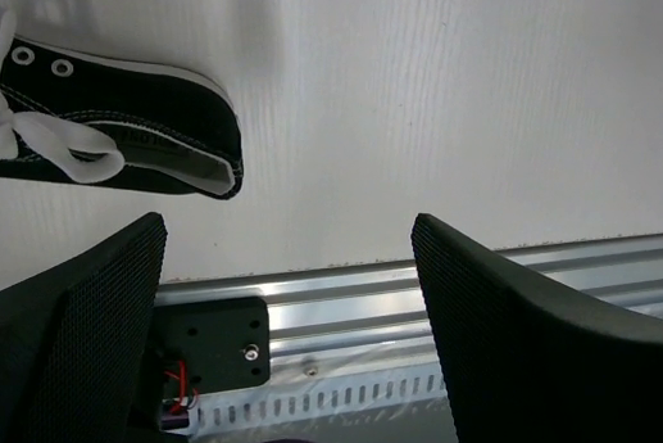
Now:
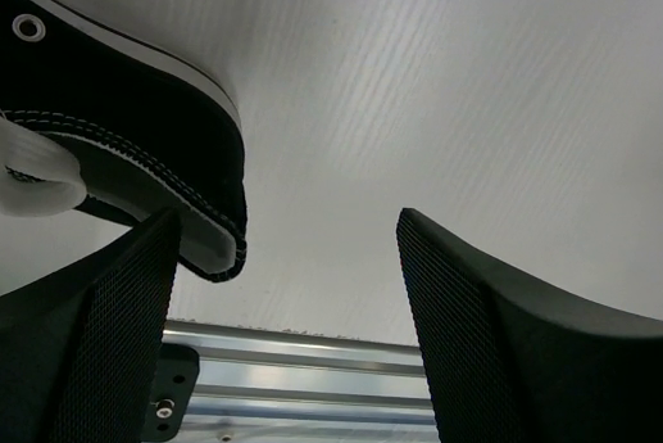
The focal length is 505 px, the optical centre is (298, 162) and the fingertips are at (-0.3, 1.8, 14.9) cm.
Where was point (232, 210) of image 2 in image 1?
[226, 147]
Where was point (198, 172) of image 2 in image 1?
[196, 129]
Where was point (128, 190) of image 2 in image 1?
[152, 151]
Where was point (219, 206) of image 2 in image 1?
[214, 145]
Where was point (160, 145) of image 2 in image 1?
[165, 117]
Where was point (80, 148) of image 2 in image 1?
[111, 129]
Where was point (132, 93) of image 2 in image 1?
[139, 90]
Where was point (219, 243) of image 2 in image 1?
[219, 169]
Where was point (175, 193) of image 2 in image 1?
[180, 143]
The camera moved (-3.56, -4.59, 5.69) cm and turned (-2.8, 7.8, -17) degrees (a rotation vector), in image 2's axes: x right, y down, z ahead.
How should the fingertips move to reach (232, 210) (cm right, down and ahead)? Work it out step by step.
Match in image 1: (226, 147)
Lens distortion: small
Corrected for the turn = (226, 147) rotated by (2.8, -7.8, 17) degrees = (166, 90)
Parallax in y = 90 - 210 = -120 px
Pixels from centre = 90 - 162 = -72 px
Depth = (focal length · move down - pixels from centre · move ahead) / parallax = (505 · (-4.59) - (-72) · 5.69) / (-120) = (-2317.95 - (-409.68)) / (-120) = -1908.27 / (-120) = 15.9 cm
Right of the camera = (x - centre x) · depth / focal length = (232 - 298) · 15.9 / 505 = -2.1 cm
Down from the camera = (y - centre y) · depth / focal length = (210 - 162) · 15.9 / 505 = 1.5 cm
From the fingertips = (right, down, depth) - fingertips = (-2.1, 1.5, 15.9) - (-0.3, 1.8, 14.9) = (-1.8, -0.3, 1.0) cm
Between the fingers? maybe
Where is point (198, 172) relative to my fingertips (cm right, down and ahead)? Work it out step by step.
Match in image 1: (196, 129)
Lens distortion: small
Corrected for the turn = (196, 129) rotated by (2.8, -7.8, 17) degrees = (141, 63)
Parallax in y = 63 - 172 = -109 px
Pixels from centre = 63 - 162 = -99 px
Depth = (focal length · move down - pixels from centre · move ahead) / parallax = (505 · (-4.59) - (-99) · 5.69) / (-109) = (-2317.95 - (-563.31)) / (-109) = -1754.64 / (-109) = 16.1 cm
Right of the camera = (x - centre x) · depth / focal length = (198 - 298) · 16.1 / 505 = -3.2 cm
Down from the camera = (y - centre y) · depth / focal length = (172 - 162) · 16.1 / 505 = 0.3 cm
From the fingertips = (right, down, depth) - fingertips = (-3.2, 0.3, 16.1) - (-0.3, 1.8, 14.9) = (-2.9, -1.5, 1.2) cm
Between the fingers? no
